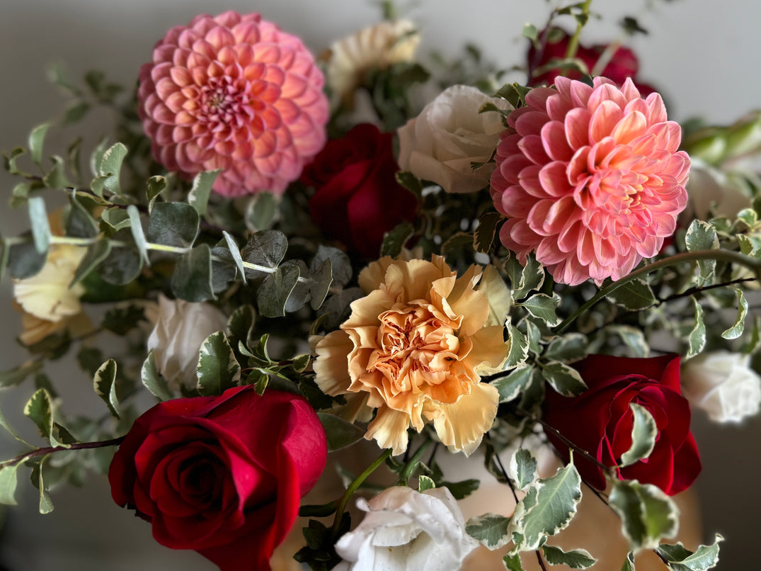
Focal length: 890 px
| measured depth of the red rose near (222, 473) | 32cm. |
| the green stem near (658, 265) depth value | 32cm. |
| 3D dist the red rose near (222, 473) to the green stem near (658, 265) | 17cm. |
